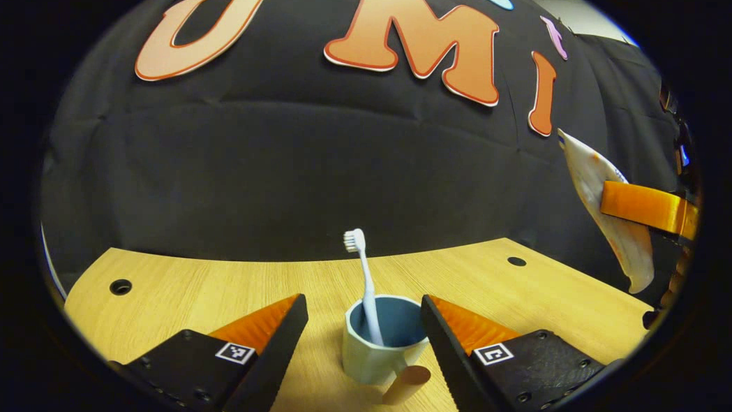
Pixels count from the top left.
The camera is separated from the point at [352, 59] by 12 cm.
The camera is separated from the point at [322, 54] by 11 cm.
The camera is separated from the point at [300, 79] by 12 cm.
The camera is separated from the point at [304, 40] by 11 cm.
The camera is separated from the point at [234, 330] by 6 cm.
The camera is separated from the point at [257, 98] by 12 cm.
